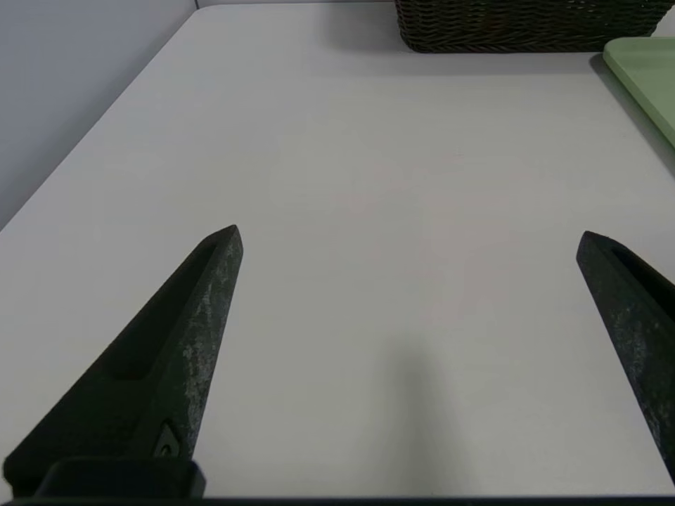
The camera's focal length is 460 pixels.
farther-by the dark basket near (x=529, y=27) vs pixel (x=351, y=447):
22.6 cm
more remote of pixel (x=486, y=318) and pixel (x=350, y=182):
pixel (x=350, y=182)
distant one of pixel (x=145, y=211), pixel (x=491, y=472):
pixel (x=145, y=211)
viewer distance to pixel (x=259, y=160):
31.6 cm
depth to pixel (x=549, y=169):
28.7 cm
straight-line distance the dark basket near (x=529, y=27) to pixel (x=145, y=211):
36.1 cm
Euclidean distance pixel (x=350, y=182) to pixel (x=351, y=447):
16.9 cm
